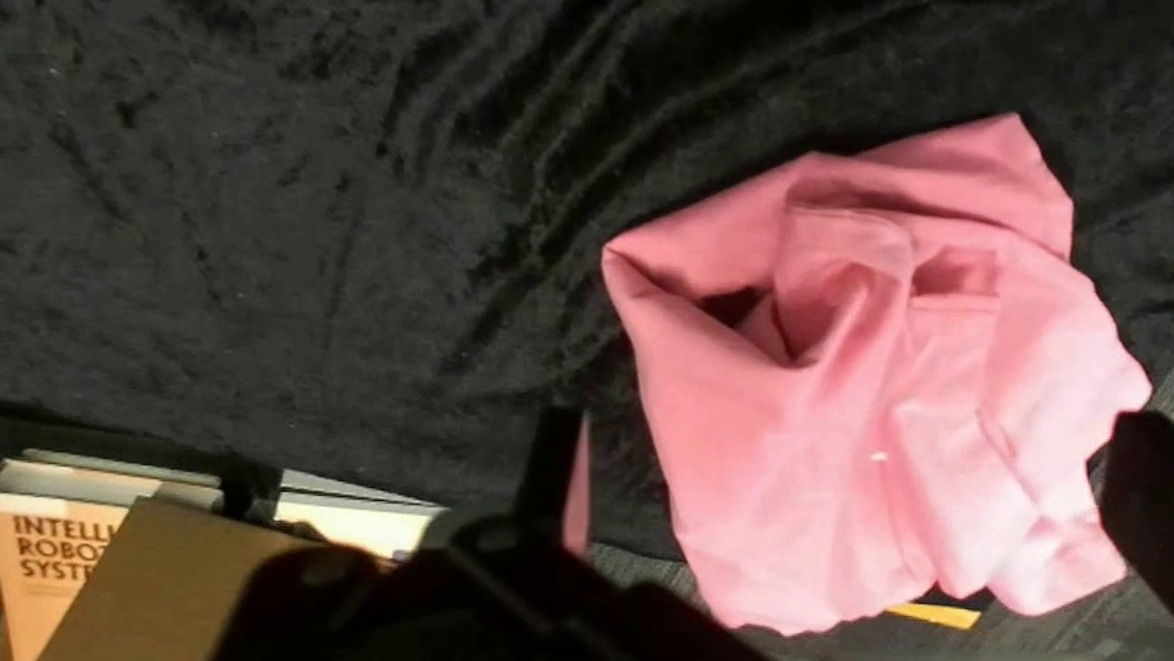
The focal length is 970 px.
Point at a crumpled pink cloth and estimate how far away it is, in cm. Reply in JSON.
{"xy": [880, 397], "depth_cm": 31.4}
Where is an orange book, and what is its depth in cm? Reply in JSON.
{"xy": [49, 582], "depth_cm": 87.7}
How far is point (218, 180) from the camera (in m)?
0.318
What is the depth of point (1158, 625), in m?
1.814
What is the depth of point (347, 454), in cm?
38.0
